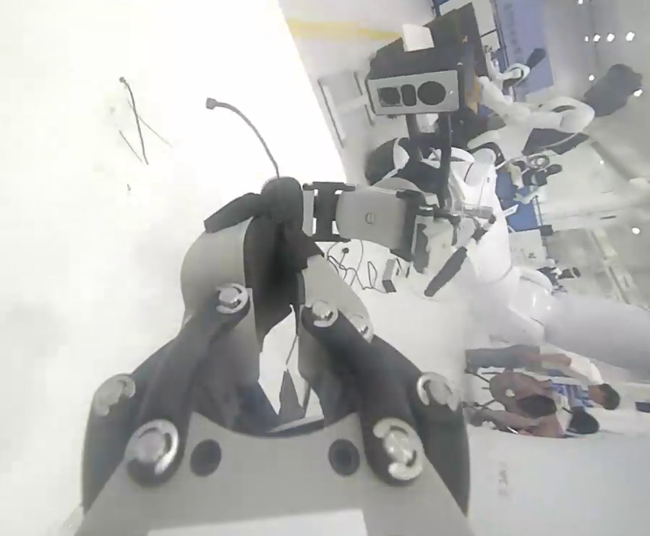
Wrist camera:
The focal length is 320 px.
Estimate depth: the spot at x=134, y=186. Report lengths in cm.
32.2
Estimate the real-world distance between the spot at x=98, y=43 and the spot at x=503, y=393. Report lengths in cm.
436.4
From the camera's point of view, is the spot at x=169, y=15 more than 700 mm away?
no
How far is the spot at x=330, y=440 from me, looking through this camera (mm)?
69
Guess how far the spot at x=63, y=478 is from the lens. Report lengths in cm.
26.3
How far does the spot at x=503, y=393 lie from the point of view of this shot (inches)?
151.4
